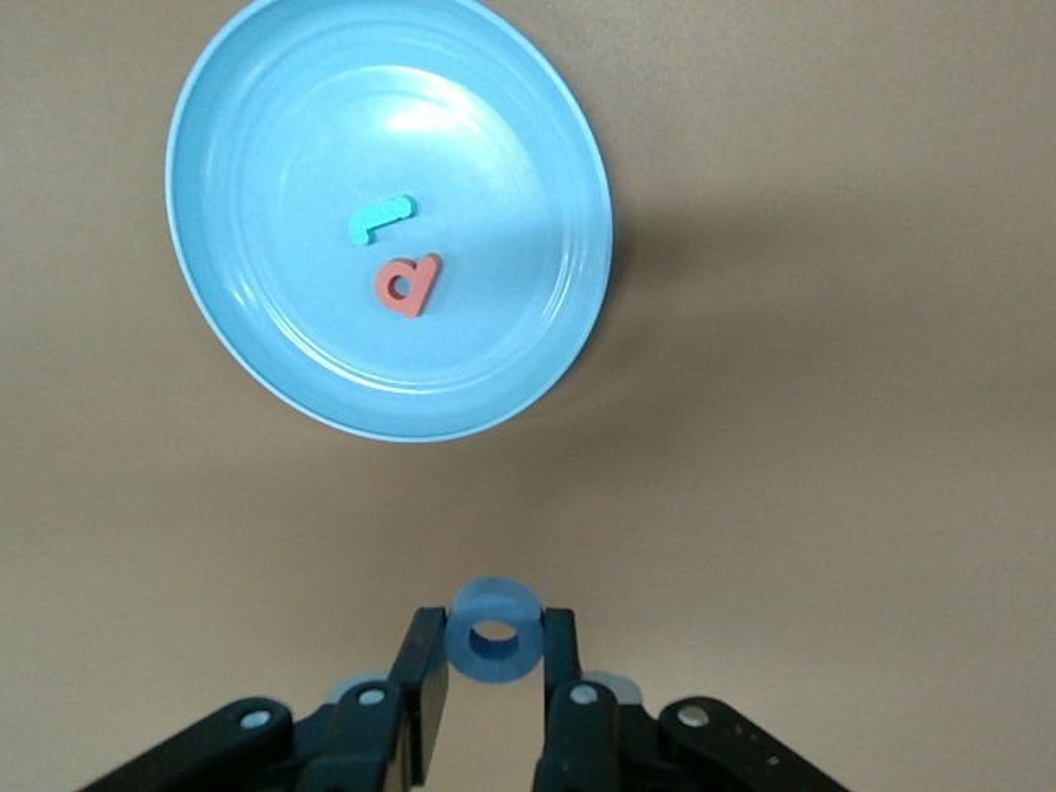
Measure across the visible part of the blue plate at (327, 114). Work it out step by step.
Real span ≈ 19.5 cm
Edges: (170, 220), (611, 220)
Apparent span = 611 − 170 = 441 px
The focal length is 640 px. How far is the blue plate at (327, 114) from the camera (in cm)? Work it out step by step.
Depth = focal length × real span / apparent span = 640 × 19.5 / 441 = 28.3 cm
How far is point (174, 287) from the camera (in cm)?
32.3
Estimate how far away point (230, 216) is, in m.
0.293
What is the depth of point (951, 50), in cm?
24.9
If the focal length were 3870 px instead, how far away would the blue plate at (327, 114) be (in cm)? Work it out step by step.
Depth = focal length × real span / apparent span = 3870 × 19.5 / 441 = 171.1 cm
